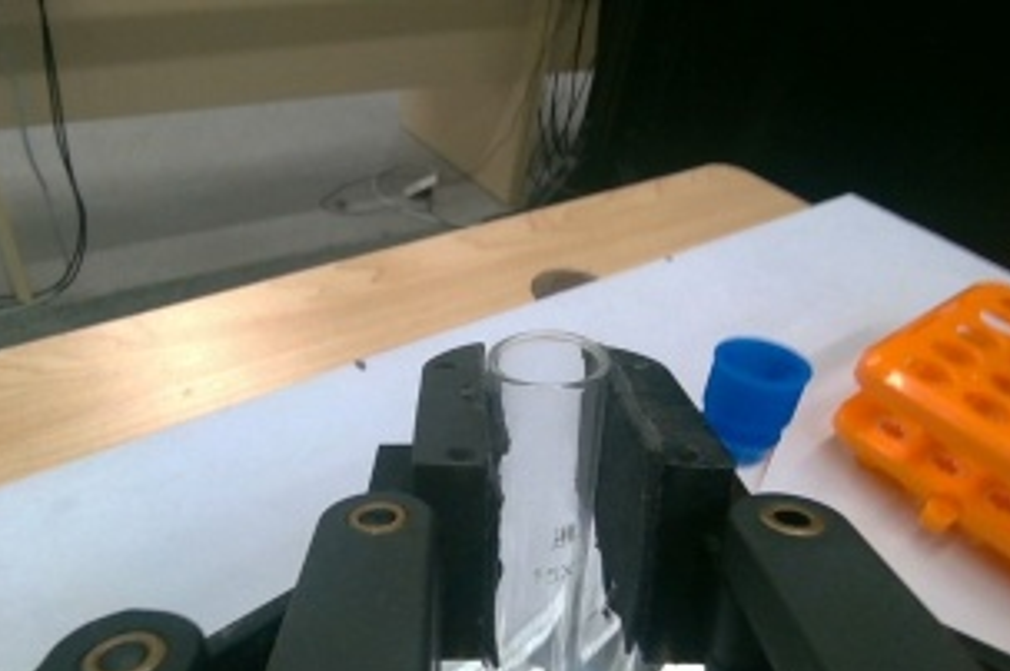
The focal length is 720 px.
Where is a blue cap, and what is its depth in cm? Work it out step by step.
Location: (762, 373)
Endpoints: (709, 381), (790, 418)
Apparent size = sqrt((790 - 709)^2 + (418 - 381)^2) = 89 px
True size ≈ 1.5 cm
Depth = focal length * true size / apparent size = 720 * 1.5 / 89 = 12.1 cm
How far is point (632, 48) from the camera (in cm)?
125.6
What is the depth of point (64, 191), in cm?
135.3
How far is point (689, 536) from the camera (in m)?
0.079
